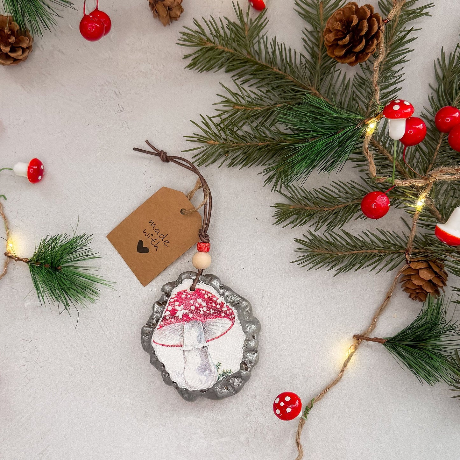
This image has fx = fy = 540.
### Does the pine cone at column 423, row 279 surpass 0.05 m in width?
nope

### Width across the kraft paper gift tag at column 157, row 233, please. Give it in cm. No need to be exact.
My estimate is 4 cm.

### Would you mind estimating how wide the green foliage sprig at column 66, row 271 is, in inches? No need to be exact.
Roughly 2 in.

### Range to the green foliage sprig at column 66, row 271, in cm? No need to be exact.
The camera is 30 cm from the green foliage sprig at column 66, row 271.

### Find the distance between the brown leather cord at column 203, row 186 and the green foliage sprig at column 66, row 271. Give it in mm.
Approximately 90 mm.

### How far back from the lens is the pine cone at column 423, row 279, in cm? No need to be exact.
It's 27 cm away.

